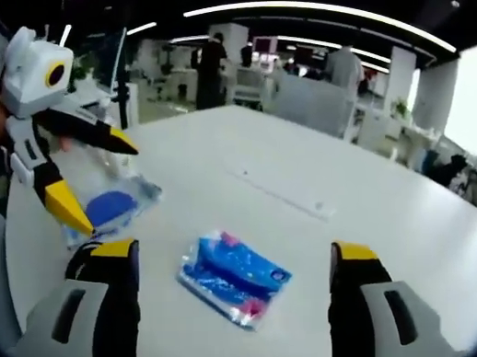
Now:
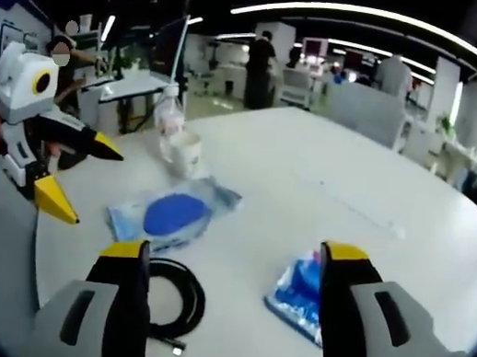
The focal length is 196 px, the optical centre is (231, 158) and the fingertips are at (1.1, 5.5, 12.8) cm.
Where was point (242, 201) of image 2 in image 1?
[163, 193]
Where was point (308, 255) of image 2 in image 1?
[214, 235]
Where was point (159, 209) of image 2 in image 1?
[97, 205]
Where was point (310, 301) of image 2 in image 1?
[219, 278]
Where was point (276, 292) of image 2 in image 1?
[184, 267]
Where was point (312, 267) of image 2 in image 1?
[220, 246]
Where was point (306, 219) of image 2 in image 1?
[223, 205]
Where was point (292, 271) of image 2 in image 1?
[197, 249]
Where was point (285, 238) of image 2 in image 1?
[200, 223]
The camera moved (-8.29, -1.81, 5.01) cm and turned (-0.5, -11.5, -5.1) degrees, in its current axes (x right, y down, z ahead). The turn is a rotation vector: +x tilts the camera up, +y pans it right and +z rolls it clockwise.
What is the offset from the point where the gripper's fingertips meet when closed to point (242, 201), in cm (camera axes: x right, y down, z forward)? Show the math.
Match in image 1: (163, 193)
Lens distortion: too large to triangulate
Depth ≈ 35.9 cm
Right of the camera ≈ 2.0 cm
Down from the camera ≈ 8.2 cm
Offset = (right, down, depth) - fingertips = (2.0, 8.2, 35.9) - (1.1, 5.5, 12.8) = (0.9, 2.7, 23.1) cm
Between the fingers? no
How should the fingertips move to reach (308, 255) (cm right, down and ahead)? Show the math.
Match in image 1: (214, 235)
Lens distortion: too large to triangulate
Depth ≈ 22.9 cm
Right of the camera ≈ 10.4 cm
Down from the camera ≈ 13.3 cm
Offset = (right, down, depth) - fingertips = (10.4, 13.3, 22.9) - (1.1, 5.5, 12.8) = (9.3, 7.8, 10.1) cm
Between the fingers? no
